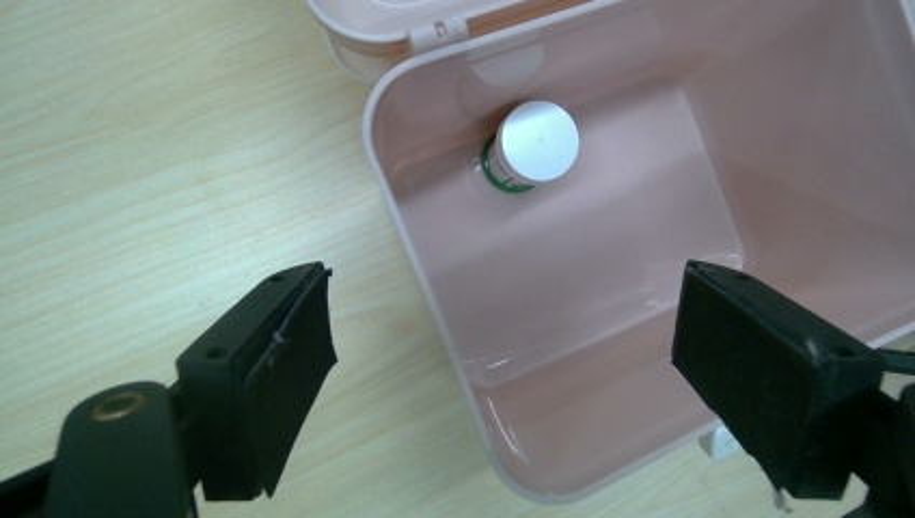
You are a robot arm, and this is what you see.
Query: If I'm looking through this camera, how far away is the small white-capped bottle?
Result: 23.0 centimeters
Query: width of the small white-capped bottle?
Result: 3.8 centimeters
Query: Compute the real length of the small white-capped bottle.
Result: 5.7 centimeters
